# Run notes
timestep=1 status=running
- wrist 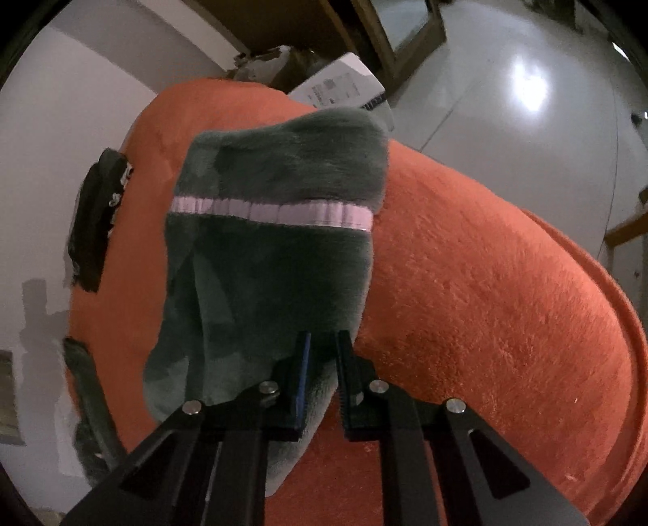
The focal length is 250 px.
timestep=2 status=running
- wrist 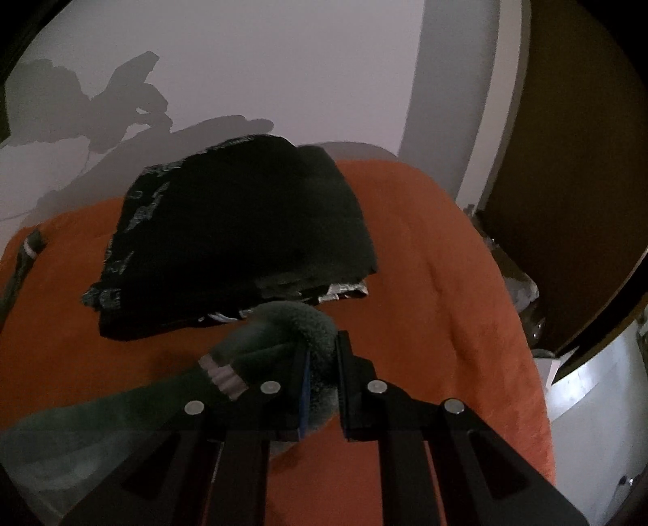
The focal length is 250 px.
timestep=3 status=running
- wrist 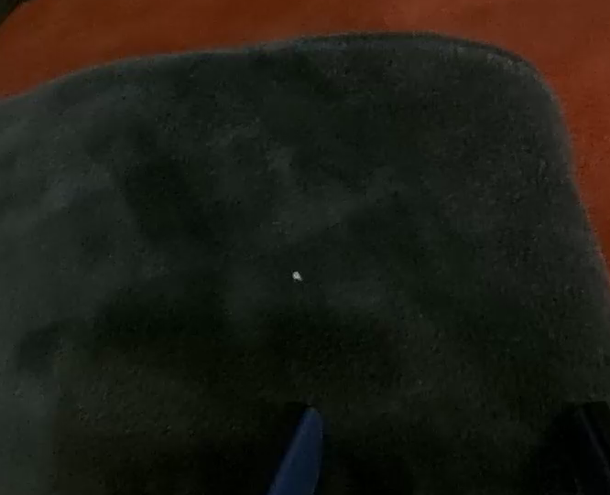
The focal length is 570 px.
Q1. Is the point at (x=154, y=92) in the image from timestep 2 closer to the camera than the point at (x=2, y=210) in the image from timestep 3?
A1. no

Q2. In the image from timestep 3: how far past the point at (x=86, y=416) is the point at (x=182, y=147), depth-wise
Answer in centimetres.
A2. approximately 2.9 centimeters

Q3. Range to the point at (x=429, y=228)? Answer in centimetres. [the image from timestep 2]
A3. approximately 34.7 centimeters

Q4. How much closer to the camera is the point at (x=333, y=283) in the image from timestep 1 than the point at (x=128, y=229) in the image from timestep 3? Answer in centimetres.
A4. 3.6 centimeters

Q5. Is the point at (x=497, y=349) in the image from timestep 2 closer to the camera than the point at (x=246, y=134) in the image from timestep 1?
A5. no

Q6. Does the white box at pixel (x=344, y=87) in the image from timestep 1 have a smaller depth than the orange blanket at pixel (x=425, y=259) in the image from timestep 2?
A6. no

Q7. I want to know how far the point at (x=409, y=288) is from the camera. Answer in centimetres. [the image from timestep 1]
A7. approximately 13.2 centimeters

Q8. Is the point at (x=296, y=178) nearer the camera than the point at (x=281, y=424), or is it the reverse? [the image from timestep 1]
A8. the point at (x=281, y=424)

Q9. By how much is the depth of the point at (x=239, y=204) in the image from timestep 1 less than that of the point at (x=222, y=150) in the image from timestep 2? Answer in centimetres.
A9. 16.5 centimeters

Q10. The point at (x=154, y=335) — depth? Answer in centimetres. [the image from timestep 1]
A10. approximately 24.1 centimeters

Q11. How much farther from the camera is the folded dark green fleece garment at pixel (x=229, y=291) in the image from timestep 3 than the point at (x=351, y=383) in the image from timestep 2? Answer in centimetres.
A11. 6.7 centimeters

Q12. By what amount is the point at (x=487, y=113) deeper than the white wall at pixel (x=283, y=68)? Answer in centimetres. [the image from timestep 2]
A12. approximately 10.8 centimeters

